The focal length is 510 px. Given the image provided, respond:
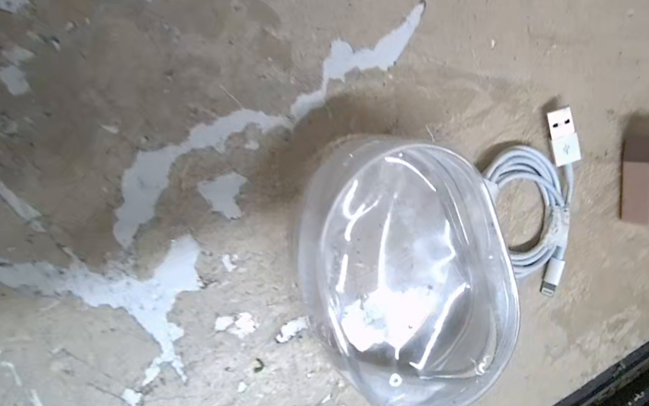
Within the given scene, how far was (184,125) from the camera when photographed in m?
0.193

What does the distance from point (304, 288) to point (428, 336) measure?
0.060 metres

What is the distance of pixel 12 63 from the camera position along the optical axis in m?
0.179

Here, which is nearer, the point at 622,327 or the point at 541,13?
the point at 541,13

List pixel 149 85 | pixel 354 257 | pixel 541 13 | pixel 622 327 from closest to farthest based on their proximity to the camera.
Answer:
pixel 149 85 < pixel 354 257 < pixel 541 13 < pixel 622 327

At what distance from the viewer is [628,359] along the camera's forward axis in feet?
0.874

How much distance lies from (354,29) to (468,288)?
11.6 cm

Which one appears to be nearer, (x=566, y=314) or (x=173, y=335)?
(x=173, y=335)

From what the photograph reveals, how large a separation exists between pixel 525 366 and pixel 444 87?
0.137 meters

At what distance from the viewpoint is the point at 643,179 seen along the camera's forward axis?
0.781 feet

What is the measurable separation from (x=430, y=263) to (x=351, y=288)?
3.9 centimetres

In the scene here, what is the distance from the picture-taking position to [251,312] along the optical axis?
0.203 meters

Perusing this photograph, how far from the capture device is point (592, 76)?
24.3cm

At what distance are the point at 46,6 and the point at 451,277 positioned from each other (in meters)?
0.169

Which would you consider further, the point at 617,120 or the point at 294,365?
the point at 617,120

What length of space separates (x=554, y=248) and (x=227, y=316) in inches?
6.15

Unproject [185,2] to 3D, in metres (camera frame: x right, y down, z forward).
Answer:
(-0.043, -0.062, 0.191)

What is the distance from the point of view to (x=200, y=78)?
0.193 metres

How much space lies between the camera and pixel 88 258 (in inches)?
7.39

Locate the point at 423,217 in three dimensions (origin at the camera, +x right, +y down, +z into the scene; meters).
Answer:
(0.045, 0.006, 0.221)

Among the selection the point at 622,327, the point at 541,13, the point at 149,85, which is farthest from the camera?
the point at 622,327

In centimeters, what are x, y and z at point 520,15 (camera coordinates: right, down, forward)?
(9.2, -8.2, 22.8)

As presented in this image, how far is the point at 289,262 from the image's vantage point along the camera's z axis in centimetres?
20.5
